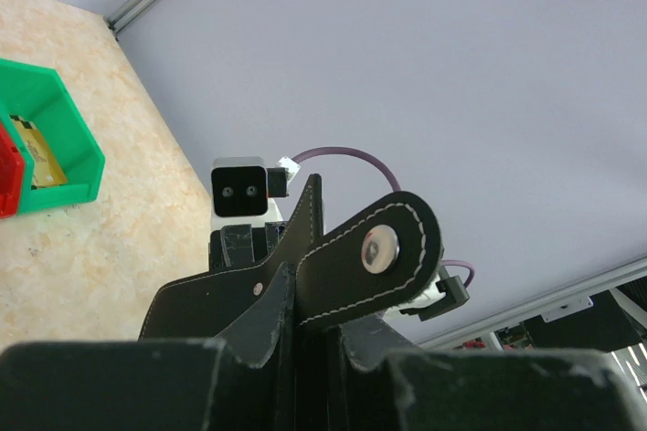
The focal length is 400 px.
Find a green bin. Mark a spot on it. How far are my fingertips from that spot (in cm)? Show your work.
Where the fingertips would meet: at (311, 270), depth ≈ 14.9 cm
Green bin: at (24, 87), depth ≈ 50.9 cm
Ahead = object depth - fingertip depth = 50.9 - 14.9 = 36.0 cm
Right of the fingertips ≈ -37.6 cm
Down from the fingertips ≈ -19.1 cm
Straight-line distance = sqrt(ahead^2 + right^2 + down^2) = sqrt(36.0^2 + (-37.6)^2 + (-19.1)^2) = 55.4 cm
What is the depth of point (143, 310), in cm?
58.6
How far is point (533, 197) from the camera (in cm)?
82.0
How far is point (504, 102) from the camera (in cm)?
79.0
